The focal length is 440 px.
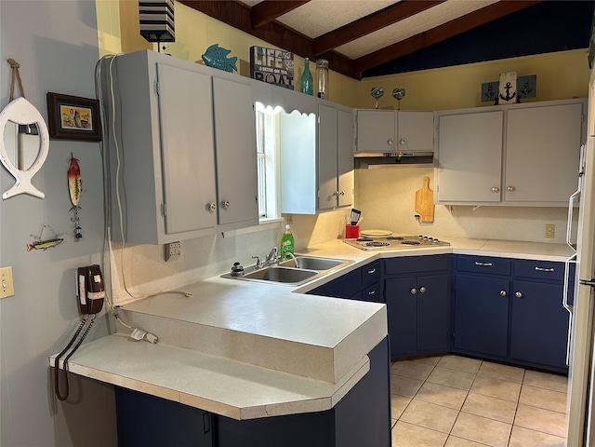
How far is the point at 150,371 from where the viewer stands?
1.71 m

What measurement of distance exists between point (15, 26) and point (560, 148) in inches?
142

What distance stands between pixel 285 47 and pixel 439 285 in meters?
2.27

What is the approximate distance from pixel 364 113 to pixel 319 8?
3.17 feet

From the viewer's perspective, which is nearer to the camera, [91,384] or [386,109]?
[91,384]

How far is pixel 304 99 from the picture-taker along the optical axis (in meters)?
3.05

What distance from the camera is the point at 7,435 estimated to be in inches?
67.6

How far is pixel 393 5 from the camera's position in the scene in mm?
3348

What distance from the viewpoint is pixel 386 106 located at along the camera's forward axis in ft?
14.4

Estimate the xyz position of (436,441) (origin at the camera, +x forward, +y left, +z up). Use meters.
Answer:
(2.61, -0.82, -1.28)

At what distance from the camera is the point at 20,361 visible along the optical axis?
1.75 meters

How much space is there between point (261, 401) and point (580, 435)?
1792 mm

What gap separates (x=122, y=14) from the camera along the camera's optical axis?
2113 mm

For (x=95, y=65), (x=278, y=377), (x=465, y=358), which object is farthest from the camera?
(x=465, y=358)

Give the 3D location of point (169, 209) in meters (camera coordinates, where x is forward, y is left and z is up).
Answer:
(1.99, 0.57, 0.06)

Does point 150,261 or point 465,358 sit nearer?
point 150,261

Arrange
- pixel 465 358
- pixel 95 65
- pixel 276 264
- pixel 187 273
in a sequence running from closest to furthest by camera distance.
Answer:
pixel 95 65 → pixel 187 273 → pixel 276 264 → pixel 465 358

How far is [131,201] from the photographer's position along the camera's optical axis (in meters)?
2.00

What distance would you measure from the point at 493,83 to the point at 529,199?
1.07 metres

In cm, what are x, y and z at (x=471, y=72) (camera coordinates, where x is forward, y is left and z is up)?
(402, -157, 136)

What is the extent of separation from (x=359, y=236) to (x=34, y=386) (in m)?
2.98

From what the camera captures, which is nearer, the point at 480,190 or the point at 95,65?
the point at 95,65

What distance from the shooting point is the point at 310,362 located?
63.8 inches
